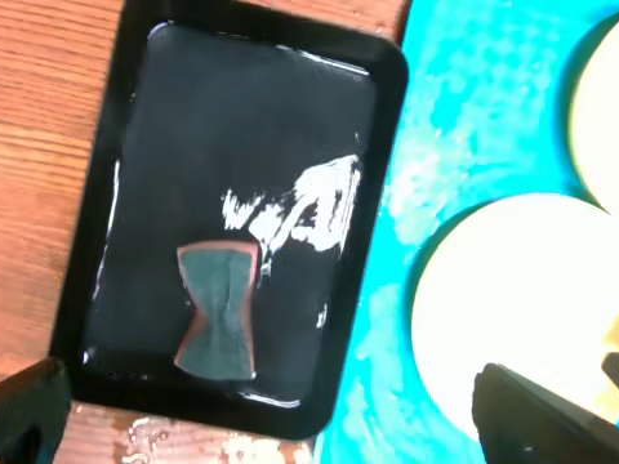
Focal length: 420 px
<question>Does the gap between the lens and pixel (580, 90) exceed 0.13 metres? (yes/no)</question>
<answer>Yes.</answer>
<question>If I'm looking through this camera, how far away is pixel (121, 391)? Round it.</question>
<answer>About 28 centimetres.</answer>
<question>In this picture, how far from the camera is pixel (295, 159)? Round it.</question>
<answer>About 30 centimetres.</answer>
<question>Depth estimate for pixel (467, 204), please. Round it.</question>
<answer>About 33 centimetres.</answer>
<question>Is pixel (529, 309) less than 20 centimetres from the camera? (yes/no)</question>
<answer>No.</answer>
